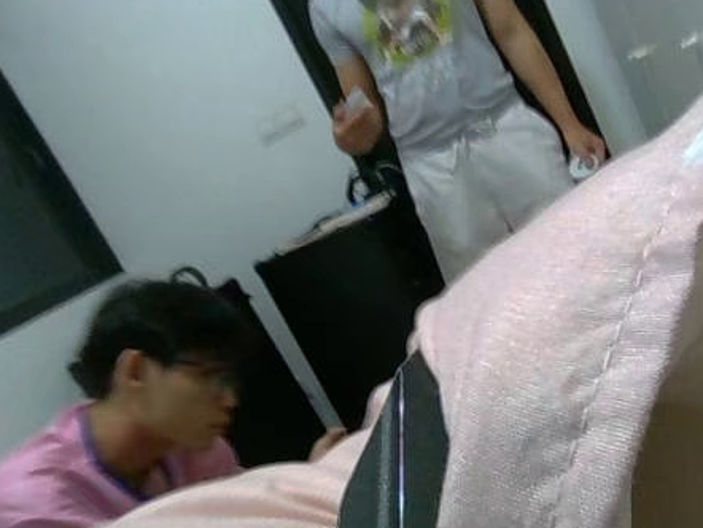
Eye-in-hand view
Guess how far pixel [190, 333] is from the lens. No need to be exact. 884 mm
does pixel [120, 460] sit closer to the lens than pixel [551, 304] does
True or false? false
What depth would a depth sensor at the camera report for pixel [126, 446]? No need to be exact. 903 mm
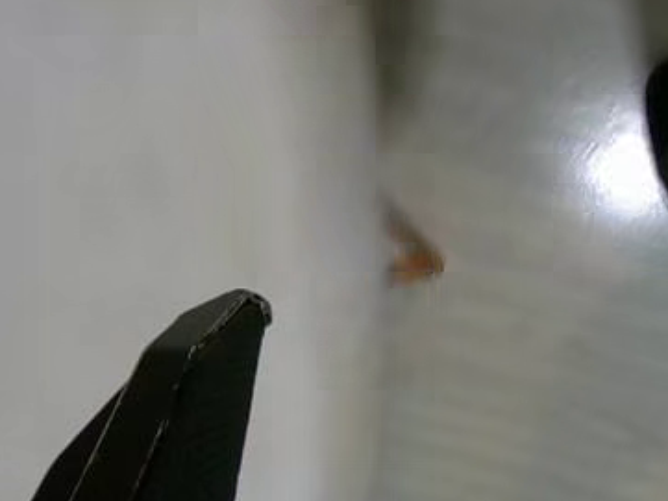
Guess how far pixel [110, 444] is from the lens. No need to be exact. 79 mm
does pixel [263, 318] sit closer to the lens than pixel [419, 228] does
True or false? true
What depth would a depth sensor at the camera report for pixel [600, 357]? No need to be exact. 612 mm
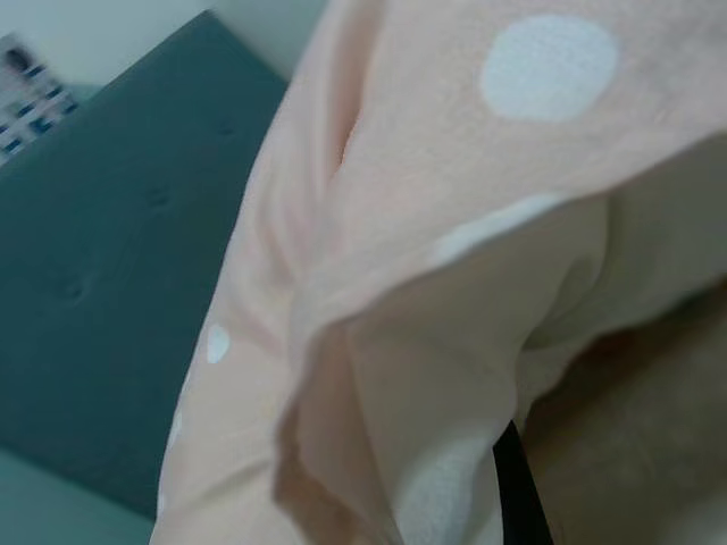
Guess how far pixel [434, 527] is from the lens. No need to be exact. 66 mm
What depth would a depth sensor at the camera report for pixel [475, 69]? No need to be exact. 67 mm
